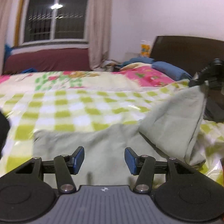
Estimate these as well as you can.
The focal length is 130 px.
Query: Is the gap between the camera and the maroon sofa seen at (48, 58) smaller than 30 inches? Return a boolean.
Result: False
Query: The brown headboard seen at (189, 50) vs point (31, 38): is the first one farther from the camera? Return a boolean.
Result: False
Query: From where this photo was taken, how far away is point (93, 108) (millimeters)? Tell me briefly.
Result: Point (93, 108) is at a depth of 464 millimeters.
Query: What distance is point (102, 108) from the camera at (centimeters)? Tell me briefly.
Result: The camera is separated from point (102, 108) by 48.2 centimeters.
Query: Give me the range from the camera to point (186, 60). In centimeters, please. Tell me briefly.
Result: The camera sees point (186, 60) at a depth of 103.2 centimeters.
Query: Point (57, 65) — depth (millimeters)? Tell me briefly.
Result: Point (57, 65) lies at roughly 1911 millimeters from the camera.
